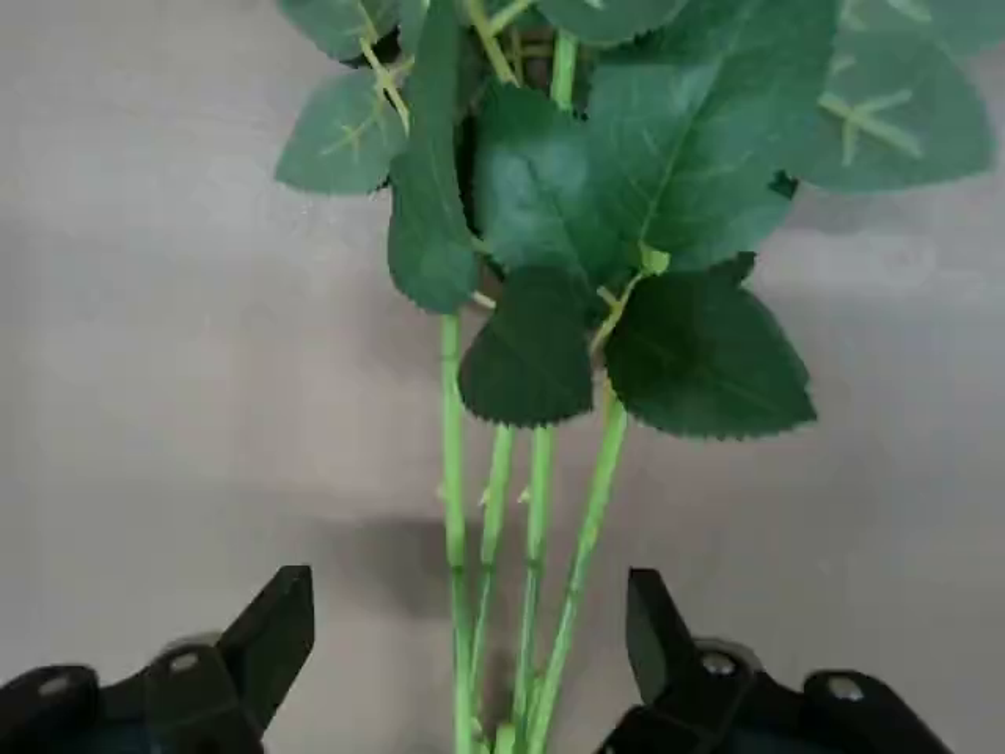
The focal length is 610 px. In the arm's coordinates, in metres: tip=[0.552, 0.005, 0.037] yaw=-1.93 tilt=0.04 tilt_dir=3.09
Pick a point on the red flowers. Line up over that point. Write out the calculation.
Red flowers: at (534, 520)
Where the gripper would land: (479, 528)
Gap right in the picture ≈ 0.018 m
Gap up in the picture ≈ 0.004 m
Picture right, in the arm's axes = (cos(yaw), sin(yaw)) = (cos(-1.93), sin(-1.93)) = (-0.352, -0.936)
Picture up, in the arm's axes = (-sin(yaw), cos(yaw)) = (0.936, -0.352)
Move = gap right × picture right + gap up × picture up = 0.018 × (-0.352, -0.936) + 0.004 × (0.936, -0.352) = (-0.003, -0.018) m
New position = tip + move = (0.552, 0.005) + (-0.003, -0.018) = (0.549, -0.013) m
Length of the move = √((-0.003)² + (-0.018)²) = 0.018 m
Lined up to begin with (within 0.02 m)? 0.018 < 0.02, so yes
